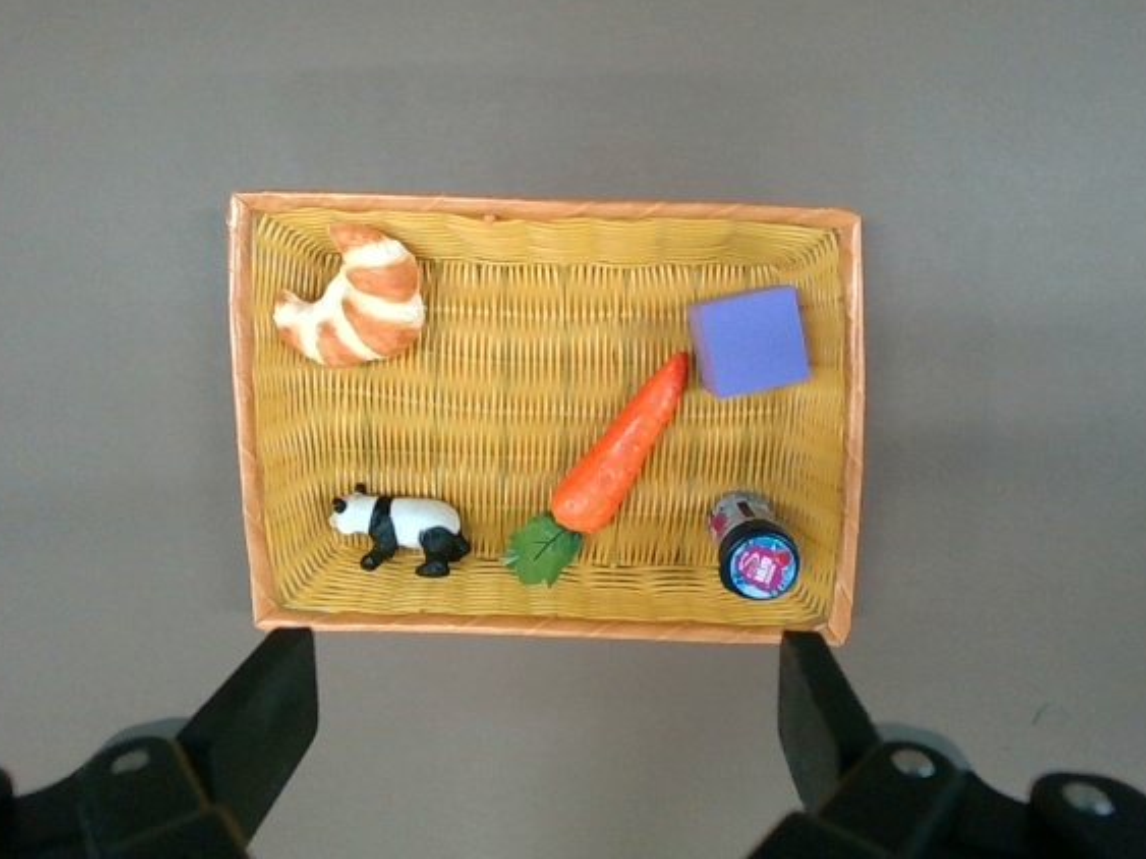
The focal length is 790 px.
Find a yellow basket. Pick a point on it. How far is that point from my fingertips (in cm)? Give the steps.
Where the fingertips would meet: pixel (547, 677), depth ≈ 16.4 cm
Yellow basket: pixel (556, 300), depth ≈ 55.1 cm
Ahead = object depth - fingertip depth = 55.1 - 16.4 = 38.7 cm
Right of the fingertips ≈ -1.8 cm
Down from the fingertips ≈ -11.7 cm
Total distance = √(ahead² + right² + down²) = √(38.7² + (-1.8)² + (-11.7)²) = 40.5 cm
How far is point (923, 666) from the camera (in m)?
0.588
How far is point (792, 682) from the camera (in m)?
0.138
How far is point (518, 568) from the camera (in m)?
0.530
